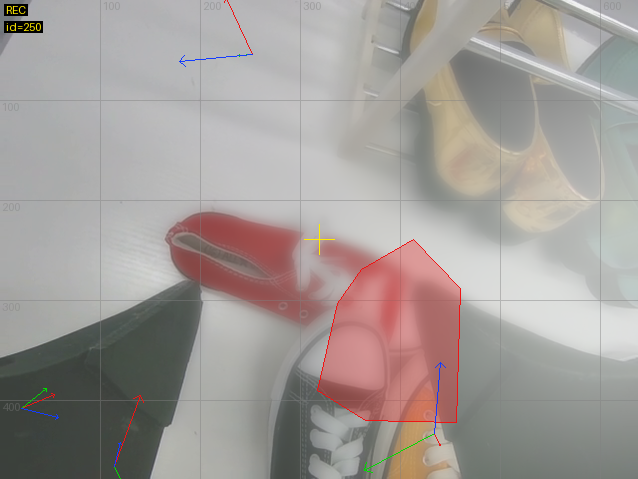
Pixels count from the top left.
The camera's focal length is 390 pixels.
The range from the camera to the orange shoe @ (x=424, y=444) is 31.7 cm.
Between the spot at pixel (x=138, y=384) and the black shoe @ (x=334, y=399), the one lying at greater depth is the black shoe @ (x=334, y=399).
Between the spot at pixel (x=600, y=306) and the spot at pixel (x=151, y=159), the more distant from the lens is the spot at pixel (x=600, y=306).
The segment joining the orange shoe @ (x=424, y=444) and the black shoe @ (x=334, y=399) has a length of 9.2 cm.
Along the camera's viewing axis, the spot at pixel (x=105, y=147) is 34.1 cm out.
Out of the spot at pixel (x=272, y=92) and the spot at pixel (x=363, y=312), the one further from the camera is the spot at pixel (x=272, y=92).
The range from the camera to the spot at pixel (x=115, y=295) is 32.3 cm.
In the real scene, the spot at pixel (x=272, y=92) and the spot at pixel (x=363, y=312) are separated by 23.7 cm, point to point.
